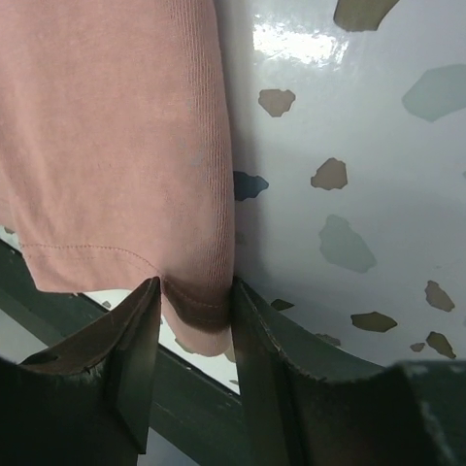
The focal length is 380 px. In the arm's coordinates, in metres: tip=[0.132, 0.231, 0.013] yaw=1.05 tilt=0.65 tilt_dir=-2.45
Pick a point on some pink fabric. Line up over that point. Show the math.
Pink fabric: pixel (73, 114)
Going straight down, the gripper lands at: (195, 284)
Gap right in the image ≈ -0.052 m
Gap up in the image ≈ 0.058 m
Image right, in the arm's axes = (cos(yaw), sin(yaw)) = (cos(1.05), sin(1.05)) = (0.498, 0.867)
Image up, in the arm's axes = (-sin(yaw), cos(yaw)) = (-0.867, 0.498)
Move = gap right · image right + gap up · image up = -0.052 · (0.498, 0.867) + 0.058 · (-0.867, 0.498) = (-0.076, -0.016) m
Goal = tip + move = (0.132, 0.231) + (-0.076, -0.016) = (0.056, 0.215) m
Distance to move = √((-0.076)² + (-0.016)²) = 0.078 m
Already lined up (within 0.02 m)? 0.078 ≥ 0.02, so no
